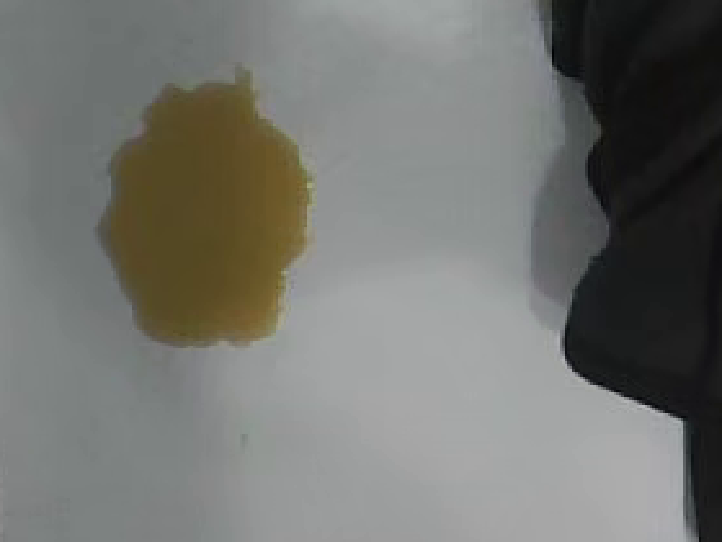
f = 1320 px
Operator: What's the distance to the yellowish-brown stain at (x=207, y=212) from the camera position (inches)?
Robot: The depth is 11.5 inches.
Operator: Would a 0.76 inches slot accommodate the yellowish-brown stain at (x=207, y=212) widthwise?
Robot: no
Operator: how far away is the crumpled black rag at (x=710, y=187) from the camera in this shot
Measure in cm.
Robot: Roughly 23.5 centimeters.
